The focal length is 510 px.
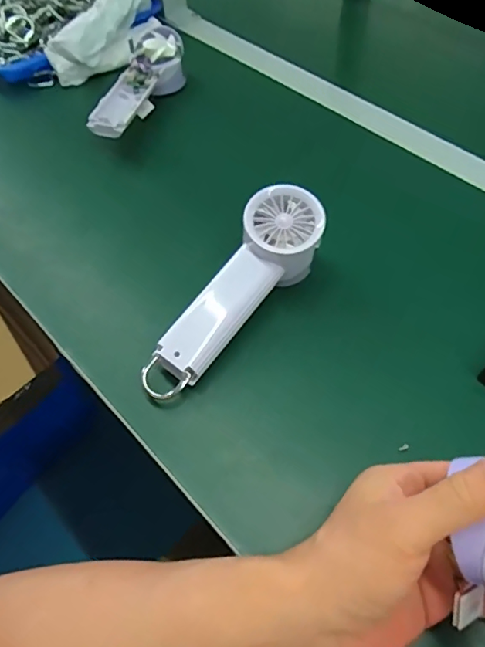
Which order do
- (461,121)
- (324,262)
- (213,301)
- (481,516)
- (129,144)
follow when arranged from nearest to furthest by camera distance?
(481,516) < (213,301) < (324,262) < (129,144) < (461,121)

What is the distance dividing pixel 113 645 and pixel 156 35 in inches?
23.82

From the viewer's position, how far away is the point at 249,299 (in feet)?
1.318

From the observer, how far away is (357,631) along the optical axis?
0.826 feet

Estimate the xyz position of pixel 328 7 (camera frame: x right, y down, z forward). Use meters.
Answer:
(0.178, -0.655, 1.056)

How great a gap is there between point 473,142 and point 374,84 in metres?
0.293

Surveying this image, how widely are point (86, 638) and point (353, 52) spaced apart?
1128 mm

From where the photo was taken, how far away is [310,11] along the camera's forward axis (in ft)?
3.509

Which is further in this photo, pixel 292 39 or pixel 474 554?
pixel 292 39

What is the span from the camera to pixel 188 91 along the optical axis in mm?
610

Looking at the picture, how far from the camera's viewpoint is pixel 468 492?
23.4 cm

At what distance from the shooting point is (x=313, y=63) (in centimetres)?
109.5

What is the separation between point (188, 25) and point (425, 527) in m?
0.726

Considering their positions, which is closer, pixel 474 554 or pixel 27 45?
pixel 474 554

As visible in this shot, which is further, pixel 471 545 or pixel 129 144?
pixel 129 144

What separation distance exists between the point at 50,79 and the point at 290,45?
61.8 cm

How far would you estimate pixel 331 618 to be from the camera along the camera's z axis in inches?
9.81

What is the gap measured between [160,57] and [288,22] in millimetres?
625

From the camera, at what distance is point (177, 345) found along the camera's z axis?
381mm

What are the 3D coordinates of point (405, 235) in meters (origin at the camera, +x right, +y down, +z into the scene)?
(0.153, -0.083, 0.481)

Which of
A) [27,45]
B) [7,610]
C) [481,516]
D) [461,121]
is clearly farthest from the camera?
[461,121]

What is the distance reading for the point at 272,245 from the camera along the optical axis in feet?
1.309

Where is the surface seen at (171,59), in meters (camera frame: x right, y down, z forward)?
(-0.083, -0.306, 0.592)
